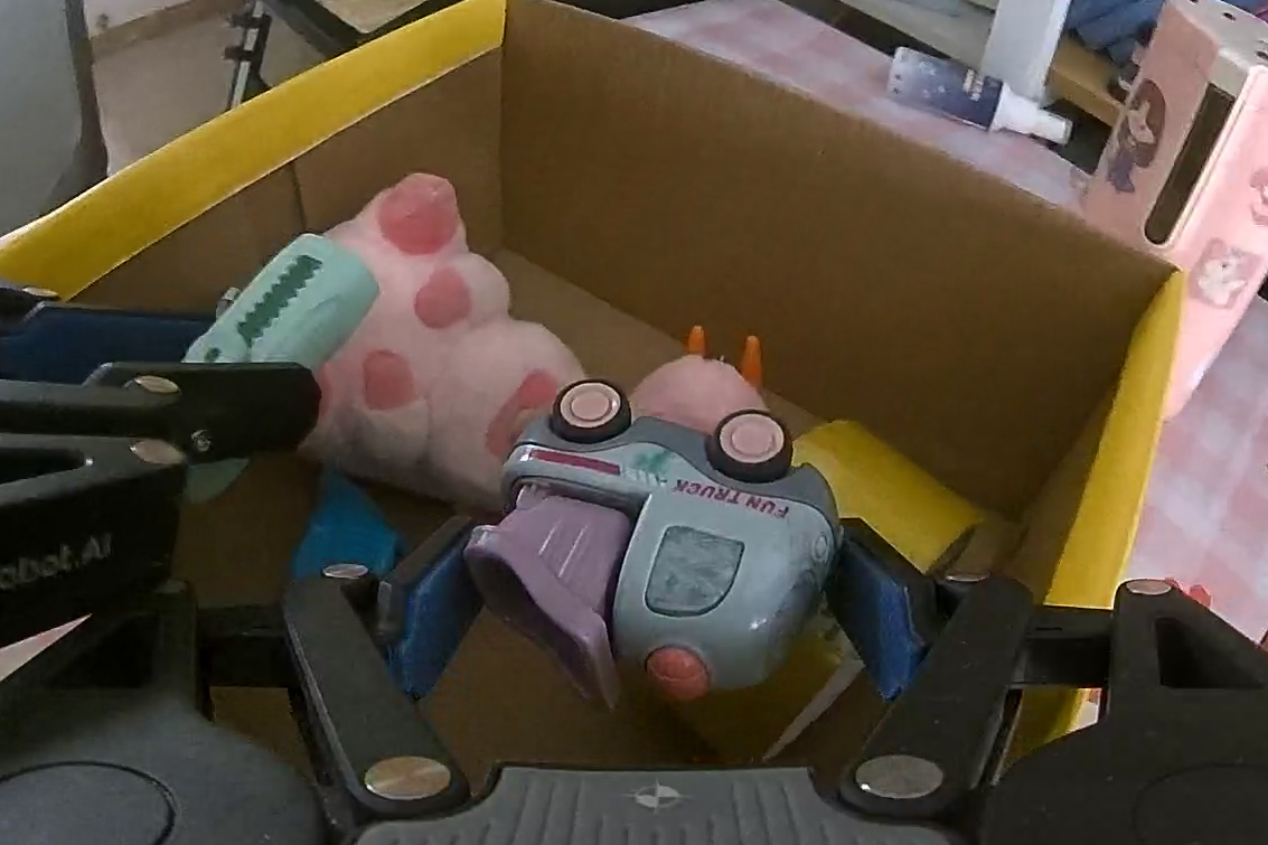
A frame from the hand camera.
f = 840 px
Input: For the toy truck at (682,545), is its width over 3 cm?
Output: Yep
